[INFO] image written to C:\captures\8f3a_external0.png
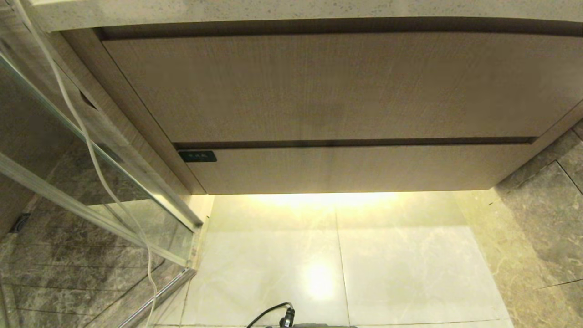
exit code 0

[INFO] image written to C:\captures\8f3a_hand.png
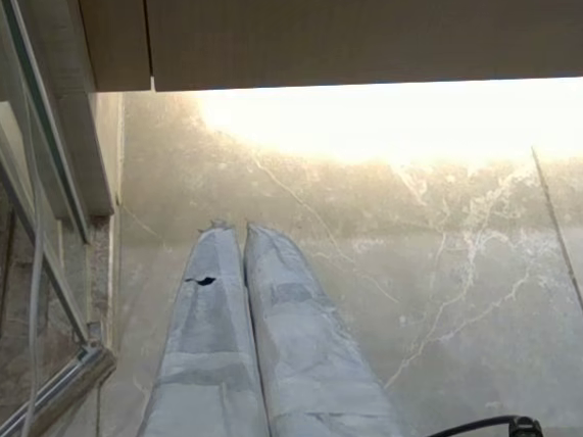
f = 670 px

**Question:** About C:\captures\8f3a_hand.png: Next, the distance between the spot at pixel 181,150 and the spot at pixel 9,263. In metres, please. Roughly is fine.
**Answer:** 0.27m.

